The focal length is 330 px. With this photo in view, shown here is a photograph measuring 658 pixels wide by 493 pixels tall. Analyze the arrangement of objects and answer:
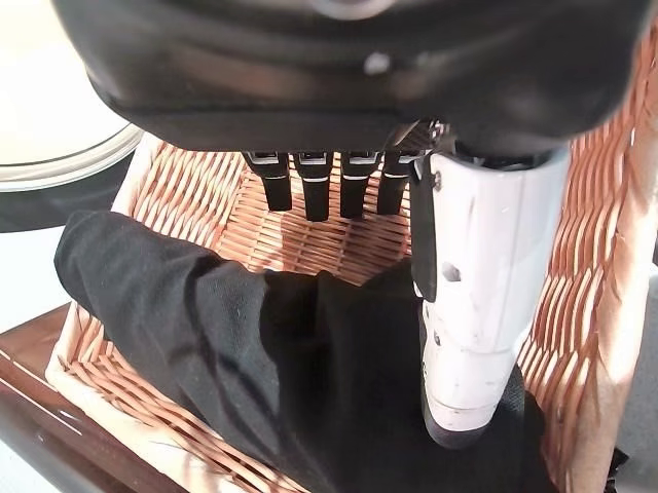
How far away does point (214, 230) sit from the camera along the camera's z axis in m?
0.29

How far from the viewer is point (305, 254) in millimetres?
286

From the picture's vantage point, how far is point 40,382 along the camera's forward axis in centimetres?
23.0

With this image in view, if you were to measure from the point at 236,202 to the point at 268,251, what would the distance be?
0.06m

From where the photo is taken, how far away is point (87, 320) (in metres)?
0.23

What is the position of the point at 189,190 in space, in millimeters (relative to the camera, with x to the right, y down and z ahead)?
(-121, -41, 273)

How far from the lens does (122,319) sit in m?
0.19

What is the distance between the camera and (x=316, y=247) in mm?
285

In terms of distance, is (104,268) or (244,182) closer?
(104,268)

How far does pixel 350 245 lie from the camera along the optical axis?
0.913ft

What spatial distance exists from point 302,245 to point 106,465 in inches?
7.65

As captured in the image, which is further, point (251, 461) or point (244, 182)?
point (244, 182)

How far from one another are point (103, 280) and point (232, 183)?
0.14 meters

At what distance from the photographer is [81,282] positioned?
20.2cm

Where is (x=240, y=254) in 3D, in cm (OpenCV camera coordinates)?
(-8.8, 1.2, 29.8)

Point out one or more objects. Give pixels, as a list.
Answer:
- black cloth (236,348)

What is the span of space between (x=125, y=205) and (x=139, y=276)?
8.3cm
